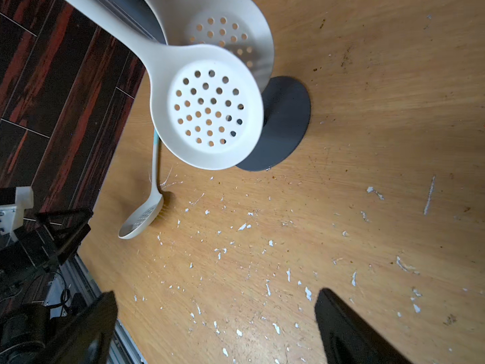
From the wrist cam's point of view, where is the handle located at x=79, y=2 relative to the gripper's aim, horizontally and vertically in meters?
Answer: left 0.091, then up 0.117
In gripper-forward terms, how far away is the handle located at x=79, y=2 from the tips in meters? Number only.
Answer: 0.123
